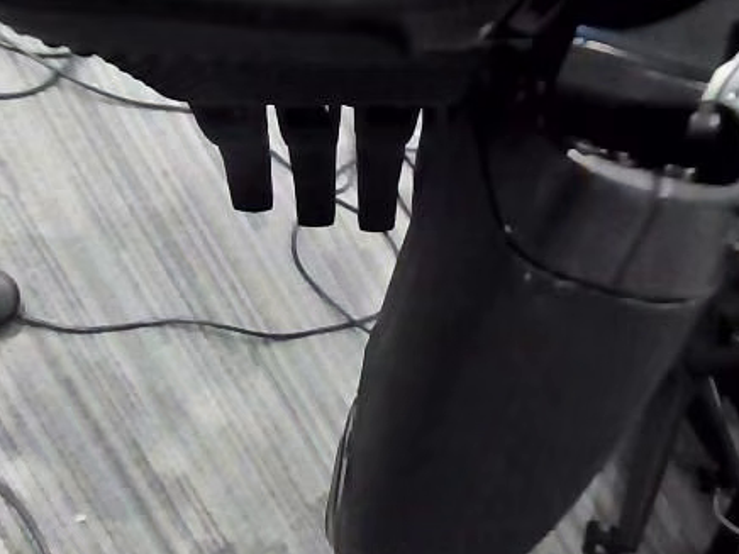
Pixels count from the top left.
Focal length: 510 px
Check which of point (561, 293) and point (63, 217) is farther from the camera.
point (63, 217)
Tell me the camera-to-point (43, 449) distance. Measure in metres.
0.556 m
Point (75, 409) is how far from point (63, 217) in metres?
0.219 m
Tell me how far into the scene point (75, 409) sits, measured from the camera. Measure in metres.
0.578 m
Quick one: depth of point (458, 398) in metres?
0.085 m
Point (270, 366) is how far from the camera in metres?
0.685 m
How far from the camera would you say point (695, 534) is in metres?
0.951 m
